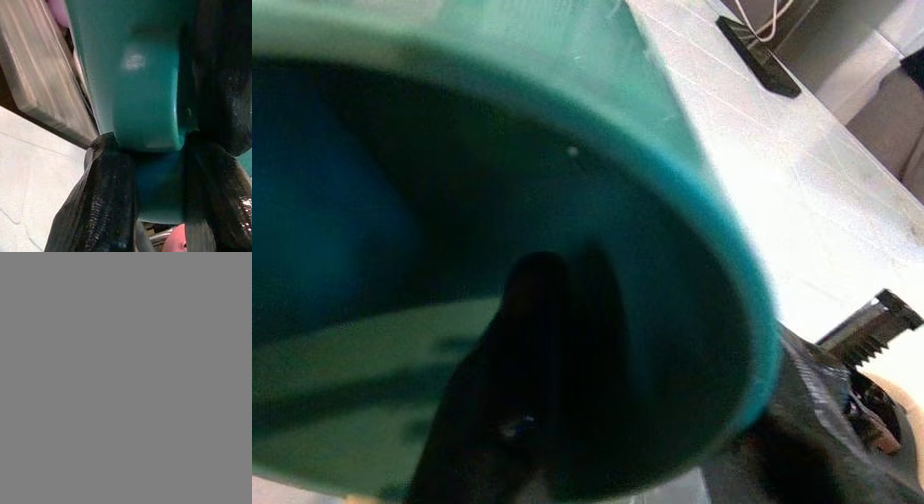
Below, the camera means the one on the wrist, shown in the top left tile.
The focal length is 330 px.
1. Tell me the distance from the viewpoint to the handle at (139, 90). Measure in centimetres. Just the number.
7.4
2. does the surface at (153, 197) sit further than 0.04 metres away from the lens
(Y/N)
Y.
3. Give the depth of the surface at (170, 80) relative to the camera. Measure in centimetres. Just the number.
7.2
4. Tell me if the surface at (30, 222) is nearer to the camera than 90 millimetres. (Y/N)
N.
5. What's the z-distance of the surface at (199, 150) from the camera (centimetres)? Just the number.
7.8
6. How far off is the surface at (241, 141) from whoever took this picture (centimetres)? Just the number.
8.3
